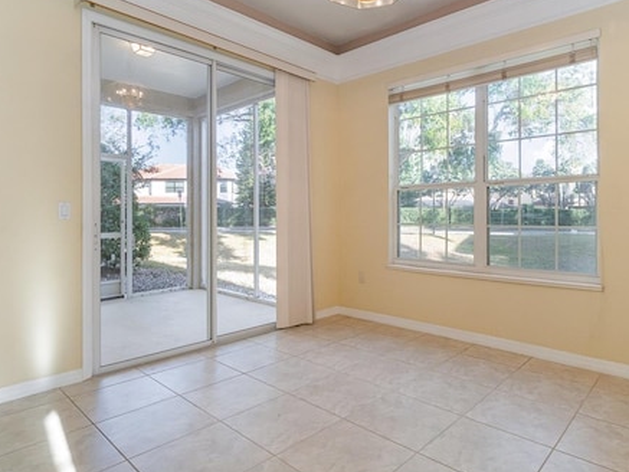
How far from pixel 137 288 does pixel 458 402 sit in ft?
9.14

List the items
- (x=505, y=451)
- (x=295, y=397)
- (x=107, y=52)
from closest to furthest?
(x=505, y=451)
(x=295, y=397)
(x=107, y=52)

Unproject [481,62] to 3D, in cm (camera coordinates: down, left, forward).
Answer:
(-149, -145, 313)

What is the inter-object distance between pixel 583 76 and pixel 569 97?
0.16m

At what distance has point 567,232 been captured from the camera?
9.29 feet

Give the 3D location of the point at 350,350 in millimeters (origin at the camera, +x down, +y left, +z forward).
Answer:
(962, -327, 3319)

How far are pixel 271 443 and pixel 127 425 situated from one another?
84 cm

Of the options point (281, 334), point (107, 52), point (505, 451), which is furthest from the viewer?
point (281, 334)

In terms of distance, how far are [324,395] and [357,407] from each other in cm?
27

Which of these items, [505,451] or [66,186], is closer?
[505,451]

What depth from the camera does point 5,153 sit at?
2600mm

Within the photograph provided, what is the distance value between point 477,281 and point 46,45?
361cm

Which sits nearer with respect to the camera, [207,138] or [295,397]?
[295,397]

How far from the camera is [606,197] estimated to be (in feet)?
8.33

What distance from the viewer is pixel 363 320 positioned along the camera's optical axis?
4256 millimetres

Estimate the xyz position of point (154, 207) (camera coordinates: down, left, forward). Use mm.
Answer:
(-248, 1330, 3490)

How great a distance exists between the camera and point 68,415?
2.42m

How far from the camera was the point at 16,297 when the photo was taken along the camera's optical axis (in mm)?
2667

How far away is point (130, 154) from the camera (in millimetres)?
3288

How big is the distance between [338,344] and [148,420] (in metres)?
1.62

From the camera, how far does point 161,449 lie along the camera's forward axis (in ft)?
6.65

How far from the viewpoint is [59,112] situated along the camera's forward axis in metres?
2.75

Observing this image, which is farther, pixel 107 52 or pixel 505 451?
pixel 107 52
